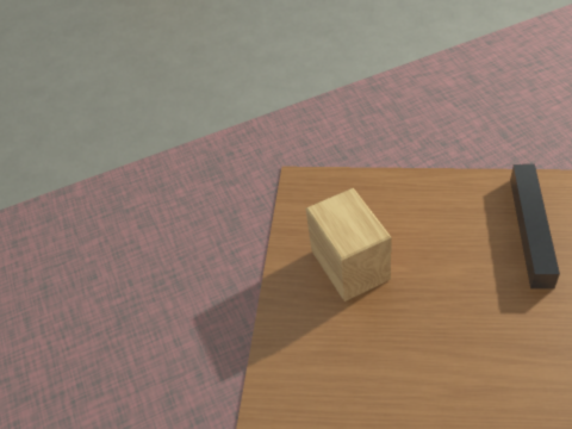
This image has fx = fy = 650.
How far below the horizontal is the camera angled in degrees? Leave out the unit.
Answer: 48
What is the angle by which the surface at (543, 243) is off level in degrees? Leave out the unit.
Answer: 0
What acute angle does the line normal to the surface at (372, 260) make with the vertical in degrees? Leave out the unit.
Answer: 90
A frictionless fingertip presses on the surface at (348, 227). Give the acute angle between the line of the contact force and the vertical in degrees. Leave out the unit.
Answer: 0
